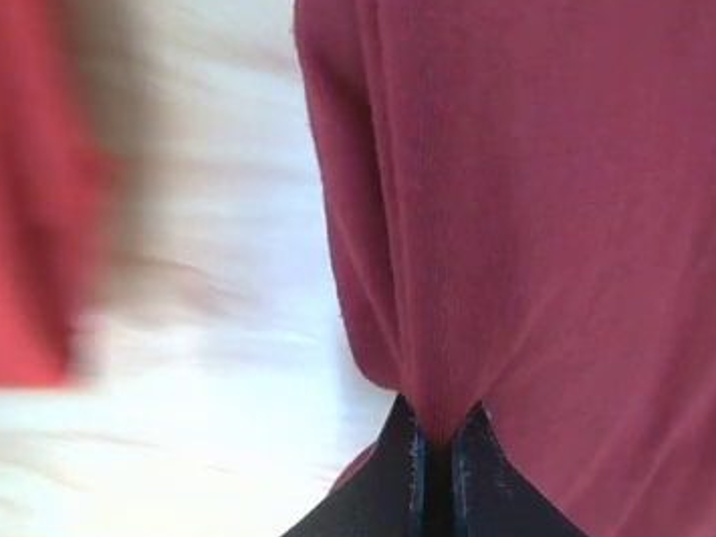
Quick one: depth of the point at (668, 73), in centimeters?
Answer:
19.9 centimeters
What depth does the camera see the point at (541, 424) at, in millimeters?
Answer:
210 millimeters
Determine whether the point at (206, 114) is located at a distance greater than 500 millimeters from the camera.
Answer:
No
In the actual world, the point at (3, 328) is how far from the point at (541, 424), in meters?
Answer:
0.147 meters
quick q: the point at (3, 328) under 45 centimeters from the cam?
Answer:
Yes
